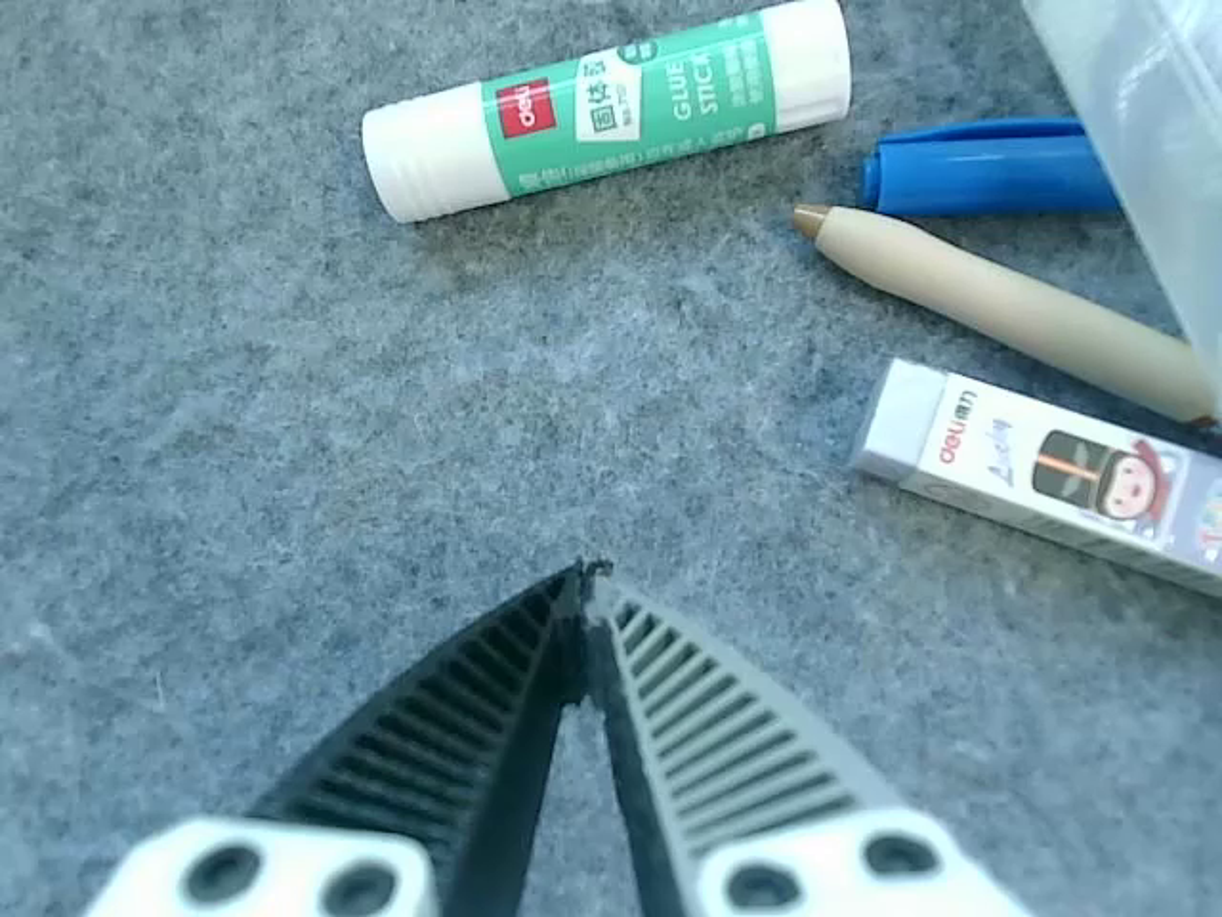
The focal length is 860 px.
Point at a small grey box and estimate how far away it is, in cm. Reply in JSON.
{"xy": [1051, 476], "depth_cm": 13.2}
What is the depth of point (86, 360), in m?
0.165
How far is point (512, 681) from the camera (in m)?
0.106
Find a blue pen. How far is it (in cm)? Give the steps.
Position in the image: (991, 170)
Opposite edges: (987, 121), (990, 213)
Apparent span = √((990 − 987)² + (213 − 121)²) = 92 px
Real span ≈ 1.6 cm
Depth = focal length × real span ÷ apparent span = 860 × 1.6 ÷ 92 = 15.0 cm
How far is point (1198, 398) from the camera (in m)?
0.138
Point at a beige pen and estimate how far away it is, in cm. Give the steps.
Position in the image: (1012, 308)
Opposite edges: (991, 338), (1019, 273)
Apparent span = √((1019 − 991)² + (338 − 273)²) = 71 px
Real span ≈ 1.1 cm
Depth = focal length × real span ÷ apparent span = 860 × 1.1 ÷ 71 = 13.3 cm
